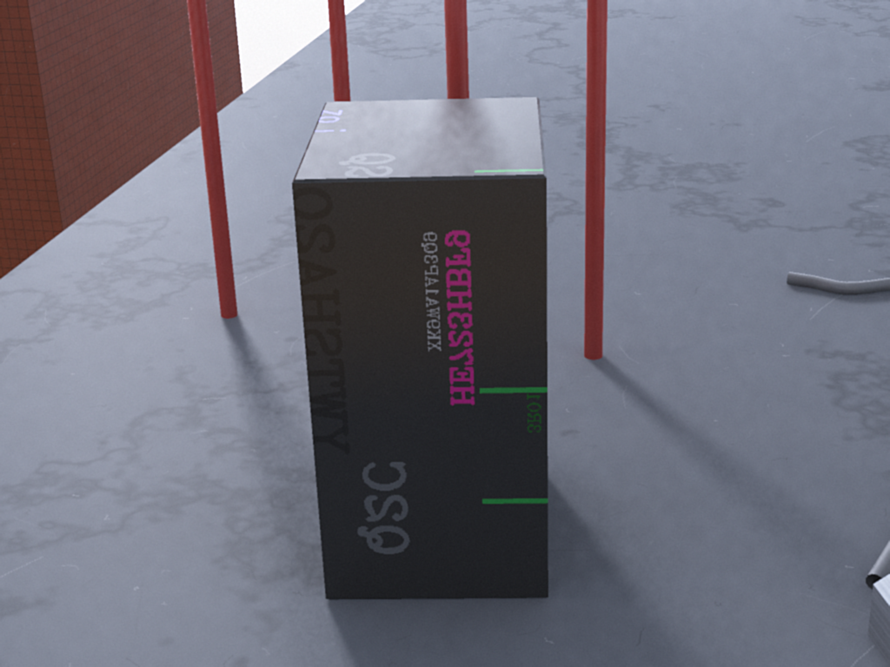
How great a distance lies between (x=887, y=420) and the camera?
49.9 cm

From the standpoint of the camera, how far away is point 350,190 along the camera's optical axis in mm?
359

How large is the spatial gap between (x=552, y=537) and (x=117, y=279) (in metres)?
0.287

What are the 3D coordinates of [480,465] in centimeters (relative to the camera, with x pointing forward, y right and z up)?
(39.1, 1.0, -3.6)

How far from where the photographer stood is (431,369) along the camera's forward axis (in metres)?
0.379

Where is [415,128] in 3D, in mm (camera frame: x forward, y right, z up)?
(397, -8, 57)

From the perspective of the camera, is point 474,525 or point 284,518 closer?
point 474,525

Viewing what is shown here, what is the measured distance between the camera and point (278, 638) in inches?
15.59

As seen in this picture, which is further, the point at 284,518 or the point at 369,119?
the point at 284,518

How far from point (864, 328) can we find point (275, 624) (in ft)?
0.934

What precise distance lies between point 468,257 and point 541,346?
0.032 m

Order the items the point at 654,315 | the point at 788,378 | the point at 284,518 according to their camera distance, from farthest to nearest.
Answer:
the point at 654,315 → the point at 788,378 → the point at 284,518

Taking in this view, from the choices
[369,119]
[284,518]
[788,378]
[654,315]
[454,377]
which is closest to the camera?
[454,377]

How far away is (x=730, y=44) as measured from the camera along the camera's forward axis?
3.315 ft

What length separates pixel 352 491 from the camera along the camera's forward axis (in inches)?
15.59

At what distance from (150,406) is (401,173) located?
0.673 ft

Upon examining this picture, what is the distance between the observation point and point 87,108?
158.2 cm

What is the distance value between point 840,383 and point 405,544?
0.669 ft

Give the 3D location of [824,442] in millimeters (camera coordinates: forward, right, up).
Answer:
(486, 129, -37)

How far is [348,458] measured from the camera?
15.41 inches

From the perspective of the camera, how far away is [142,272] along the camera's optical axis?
2.134 feet

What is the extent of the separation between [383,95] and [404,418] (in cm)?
56.1
